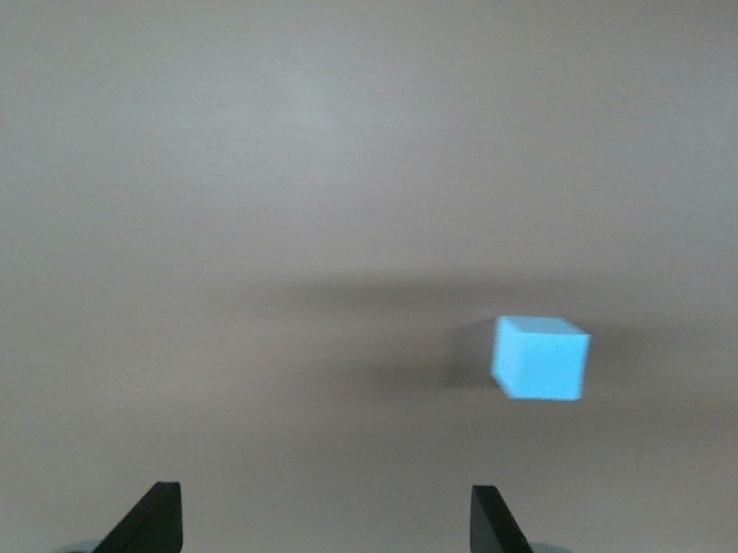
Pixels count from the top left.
The blue block near [539, 353] left of the gripper? Write 1 for yes and 0 for no. 0
The blue block near [539, 353] — how far ahead of the fingertips along the approach axis? 25.3 cm
